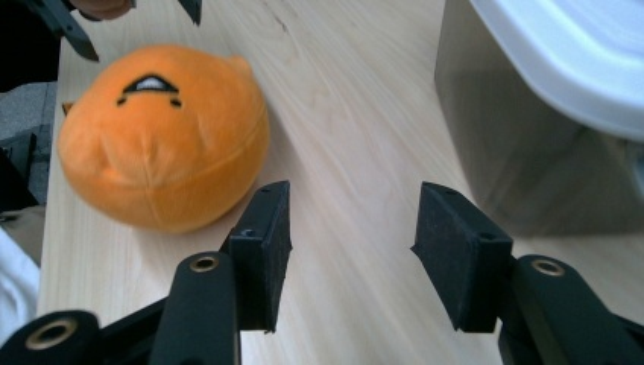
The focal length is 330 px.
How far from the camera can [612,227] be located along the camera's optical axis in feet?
0.72

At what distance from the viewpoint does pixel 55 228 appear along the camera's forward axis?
0.25 m

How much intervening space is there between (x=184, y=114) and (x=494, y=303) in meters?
0.17

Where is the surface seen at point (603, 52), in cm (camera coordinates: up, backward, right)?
(5.1, -12.9, 11.0)

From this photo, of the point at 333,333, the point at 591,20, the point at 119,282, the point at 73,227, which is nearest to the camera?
the point at 591,20

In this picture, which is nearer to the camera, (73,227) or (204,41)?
(73,227)

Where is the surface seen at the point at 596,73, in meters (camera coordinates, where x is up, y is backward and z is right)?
(0.040, -0.121, 0.102)

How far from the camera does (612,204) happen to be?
196 mm

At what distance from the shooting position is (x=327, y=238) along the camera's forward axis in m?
0.23

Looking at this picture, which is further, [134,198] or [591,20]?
[134,198]

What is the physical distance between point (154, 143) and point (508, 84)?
195 mm

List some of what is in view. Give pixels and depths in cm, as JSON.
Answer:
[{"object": "plush", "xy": [163, 137], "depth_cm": 16.8}]

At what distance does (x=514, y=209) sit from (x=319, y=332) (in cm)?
14.3

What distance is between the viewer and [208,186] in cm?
18.6

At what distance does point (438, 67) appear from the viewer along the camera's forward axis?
1.040ft

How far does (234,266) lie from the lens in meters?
0.07

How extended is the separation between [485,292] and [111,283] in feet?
0.77

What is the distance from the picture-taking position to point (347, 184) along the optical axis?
262mm
